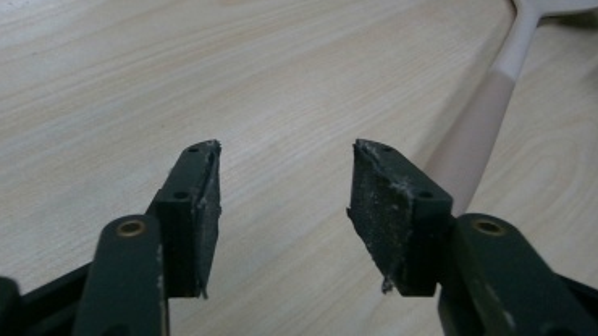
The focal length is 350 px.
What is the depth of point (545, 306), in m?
0.049
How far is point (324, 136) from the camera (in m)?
0.175
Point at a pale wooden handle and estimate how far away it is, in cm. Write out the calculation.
Pixel: (456, 163)
Endpoints: (450, 129), (491, 150)
Apparent span = √((491 - 450)² + (150 - 129)²) = 46 px
True span ≈ 2.5 cm
Distance = focal length × true span / apparent span = 350 × 2.5 / 46 = 19.0 cm
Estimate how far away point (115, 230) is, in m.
0.069
